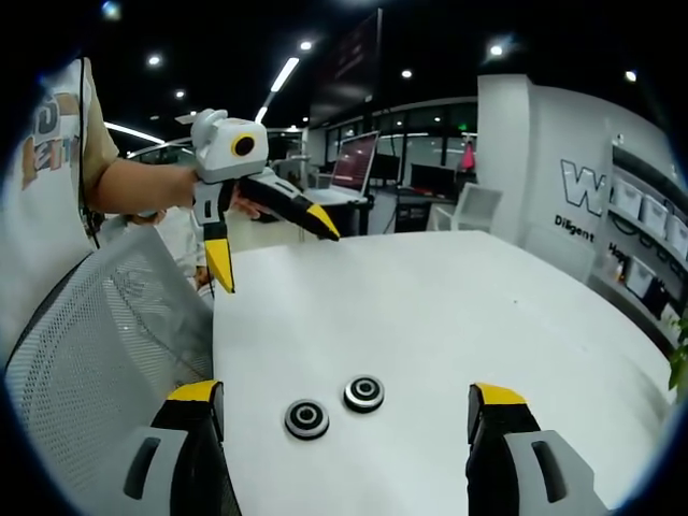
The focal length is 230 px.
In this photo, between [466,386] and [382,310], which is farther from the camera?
[382,310]

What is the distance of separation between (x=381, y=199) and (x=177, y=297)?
1.979 m

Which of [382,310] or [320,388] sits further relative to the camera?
[382,310]

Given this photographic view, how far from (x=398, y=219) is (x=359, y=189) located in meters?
1.453

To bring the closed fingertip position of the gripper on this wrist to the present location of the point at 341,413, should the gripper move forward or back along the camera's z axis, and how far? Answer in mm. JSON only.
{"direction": "forward", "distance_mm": 80}

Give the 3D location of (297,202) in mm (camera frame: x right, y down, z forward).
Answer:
(-55, -78, 238)

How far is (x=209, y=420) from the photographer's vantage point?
0.065 metres

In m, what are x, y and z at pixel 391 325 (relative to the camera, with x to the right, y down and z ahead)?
(0.070, 0.082, 0.344)

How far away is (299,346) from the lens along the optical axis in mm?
289

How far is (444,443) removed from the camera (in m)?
0.168

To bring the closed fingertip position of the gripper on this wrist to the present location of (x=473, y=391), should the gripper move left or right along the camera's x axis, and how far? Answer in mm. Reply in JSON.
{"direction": "right", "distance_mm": 64}

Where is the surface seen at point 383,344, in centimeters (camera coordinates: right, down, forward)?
(5.1, 10.0, 30.4)

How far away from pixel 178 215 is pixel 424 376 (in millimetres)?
1033

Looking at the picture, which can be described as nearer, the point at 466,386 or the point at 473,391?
the point at 473,391

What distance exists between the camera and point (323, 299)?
0.395m

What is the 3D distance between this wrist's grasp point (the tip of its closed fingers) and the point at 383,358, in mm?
169

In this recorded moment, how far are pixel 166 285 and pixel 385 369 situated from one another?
32.2 cm

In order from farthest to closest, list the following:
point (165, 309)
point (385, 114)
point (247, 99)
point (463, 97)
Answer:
1. point (385, 114)
2. point (247, 99)
3. point (463, 97)
4. point (165, 309)

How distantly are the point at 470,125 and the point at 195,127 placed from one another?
3495 millimetres

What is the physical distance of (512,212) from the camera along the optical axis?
5.704ft

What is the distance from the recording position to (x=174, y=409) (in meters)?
0.062

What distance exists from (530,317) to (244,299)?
582 mm

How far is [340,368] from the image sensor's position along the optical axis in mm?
263

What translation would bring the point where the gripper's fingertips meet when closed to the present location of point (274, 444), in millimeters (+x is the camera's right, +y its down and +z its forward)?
(-73, 101, 38)

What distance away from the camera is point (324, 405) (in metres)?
0.212

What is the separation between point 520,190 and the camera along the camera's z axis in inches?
62.83

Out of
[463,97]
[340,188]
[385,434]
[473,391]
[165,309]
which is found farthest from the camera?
[463,97]
